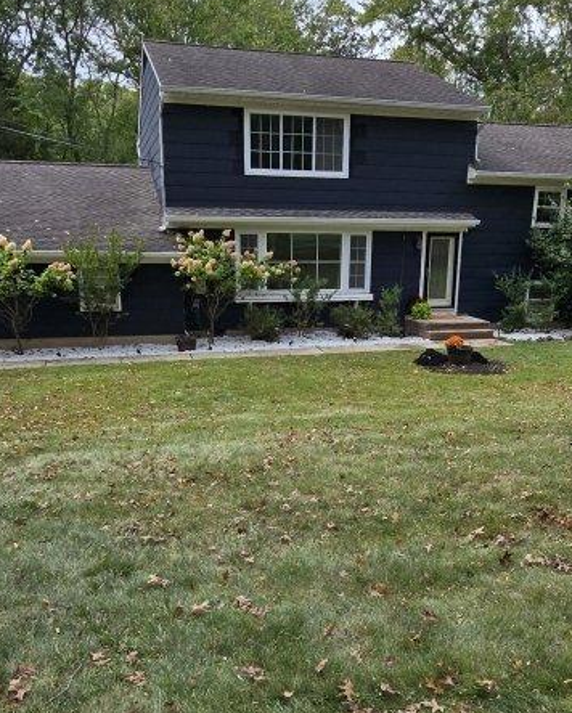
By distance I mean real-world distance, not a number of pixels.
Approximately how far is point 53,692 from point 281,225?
12472mm

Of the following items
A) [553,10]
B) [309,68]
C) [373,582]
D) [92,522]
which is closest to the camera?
[373,582]

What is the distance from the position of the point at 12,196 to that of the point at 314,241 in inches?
286

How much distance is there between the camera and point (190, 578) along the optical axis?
4.05 meters

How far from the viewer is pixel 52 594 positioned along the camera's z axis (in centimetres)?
386

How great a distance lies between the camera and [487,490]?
5.39m

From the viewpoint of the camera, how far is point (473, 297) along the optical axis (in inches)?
645

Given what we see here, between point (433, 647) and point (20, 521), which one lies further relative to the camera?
point (20, 521)

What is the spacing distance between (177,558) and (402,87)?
14508 mm

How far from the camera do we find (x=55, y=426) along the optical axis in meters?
7.43

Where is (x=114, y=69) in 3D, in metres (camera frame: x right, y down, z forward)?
(-7.28, -12.14, 26.65)

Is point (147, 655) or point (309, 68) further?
point (309, 68)

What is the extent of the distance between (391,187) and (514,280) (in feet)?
13.5

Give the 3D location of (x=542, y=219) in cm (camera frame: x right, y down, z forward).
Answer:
(691, -366, 1656)

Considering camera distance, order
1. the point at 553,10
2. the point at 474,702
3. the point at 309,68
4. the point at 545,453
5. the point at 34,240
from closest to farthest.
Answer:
the point at 474,702
the point at 545,453
the point at 34,240
the point at 309,68
the point at 553,10

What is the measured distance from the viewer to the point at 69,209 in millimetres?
14559

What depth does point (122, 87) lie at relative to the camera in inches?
1133

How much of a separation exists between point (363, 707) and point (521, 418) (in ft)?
17.9

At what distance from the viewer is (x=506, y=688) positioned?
300 centimetres

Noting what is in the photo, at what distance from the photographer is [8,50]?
2452 centimetres

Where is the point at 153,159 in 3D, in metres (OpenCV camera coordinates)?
(-3.52, -5.19, 16.49)

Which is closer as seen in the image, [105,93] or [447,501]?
[447,501]

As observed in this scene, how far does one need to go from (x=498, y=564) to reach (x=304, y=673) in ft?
5.82
